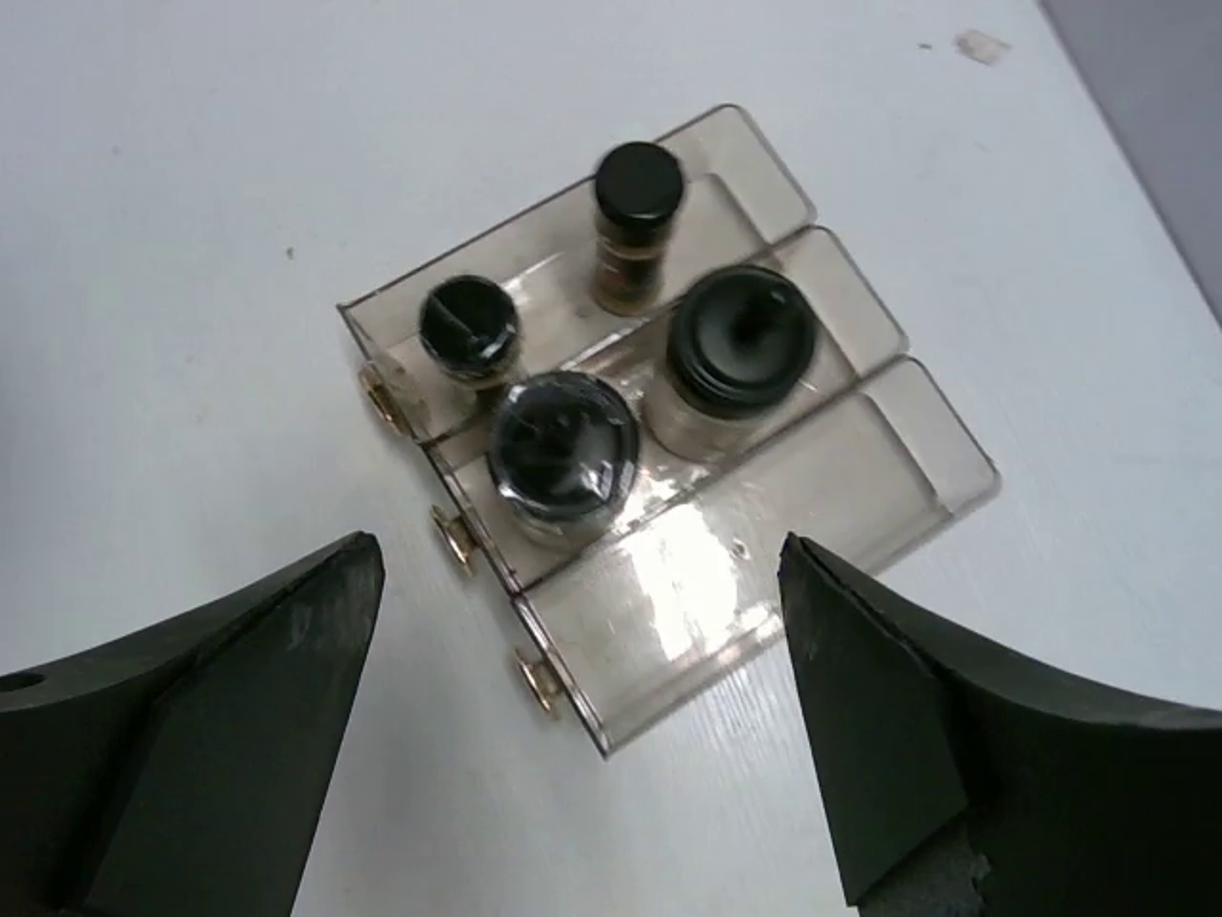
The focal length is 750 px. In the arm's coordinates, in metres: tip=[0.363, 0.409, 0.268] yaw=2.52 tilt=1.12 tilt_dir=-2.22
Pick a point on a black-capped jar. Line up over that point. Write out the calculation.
Black-capped jar: at (745, 325)
Where the gripper would land: (570, 610)
Error right in the image ≈ 0.067 m
Error up in the image ≈ 0.106 m
Image right, in the arm's axes = (cos(yaw), sin(yaw)) = (cos(2.52), sin(2.52)) = (-0.813, 0.582)
Image up, in the arm's axes = (-sin(yaw), cos(yaw)) = (-0.582, -0.813)
Move = error right * image right + error up * image up = 0.067 * (-0.813, 0.582) + 0.106 * (-0.582, -0.813) = (-0.116, -0.047) m
Target = tip + move = (0.363, 0.409) + (-0.116, -0.047) = (0.247, 0.362) m
Distance to move = sqrt((-0.116)^2 + (-0.047)^2) = 0.125 m
Already lined up (within 0.02 m)? 0.125 >= 0.02, so no
